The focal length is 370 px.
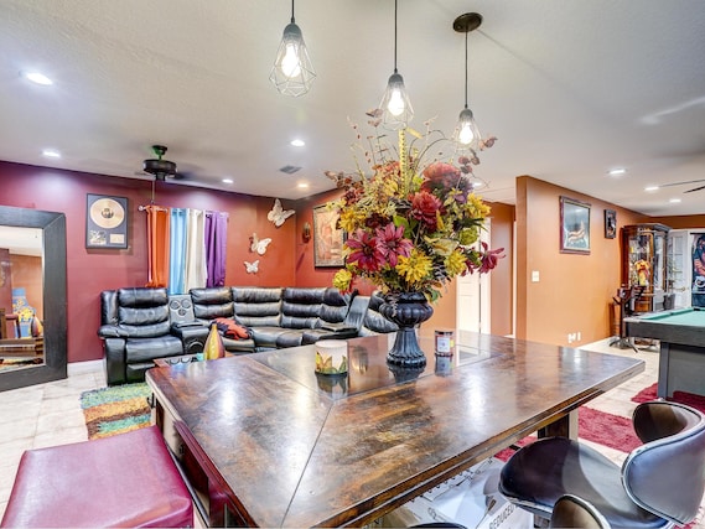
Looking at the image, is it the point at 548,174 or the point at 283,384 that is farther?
the point at 548,174

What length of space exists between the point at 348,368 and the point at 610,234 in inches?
265

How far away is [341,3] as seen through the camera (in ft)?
5.28

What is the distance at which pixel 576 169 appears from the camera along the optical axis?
4391 mm

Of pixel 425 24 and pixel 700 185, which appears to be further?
pixel 700 185

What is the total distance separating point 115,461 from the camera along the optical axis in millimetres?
995

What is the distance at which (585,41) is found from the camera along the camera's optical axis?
76.1 inches

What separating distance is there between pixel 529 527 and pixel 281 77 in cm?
253

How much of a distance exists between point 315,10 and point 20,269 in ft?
14.0

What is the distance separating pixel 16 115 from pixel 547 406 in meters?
3.86

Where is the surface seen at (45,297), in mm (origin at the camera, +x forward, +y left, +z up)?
(3988, 3446, -375)

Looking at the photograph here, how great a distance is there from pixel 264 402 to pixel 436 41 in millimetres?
1883

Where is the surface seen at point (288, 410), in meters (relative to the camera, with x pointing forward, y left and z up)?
(0.98, 0.17, -0.39)

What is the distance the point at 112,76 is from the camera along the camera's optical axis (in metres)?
2.19

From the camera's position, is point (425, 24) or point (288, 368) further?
point (425, 24)

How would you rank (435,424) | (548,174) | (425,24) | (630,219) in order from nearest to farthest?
(435,424) < (425,24) < (548,174) < (630,219)

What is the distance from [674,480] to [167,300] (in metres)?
4.93

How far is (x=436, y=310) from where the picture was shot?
5.03 meters

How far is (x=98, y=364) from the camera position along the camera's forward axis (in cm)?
444

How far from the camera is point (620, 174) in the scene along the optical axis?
4.63 meters

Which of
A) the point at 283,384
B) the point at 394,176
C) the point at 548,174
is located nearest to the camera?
the point at 283,384

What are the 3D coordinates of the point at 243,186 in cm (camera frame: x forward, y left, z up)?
(526, 158, 113)

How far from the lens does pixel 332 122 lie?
115 inches
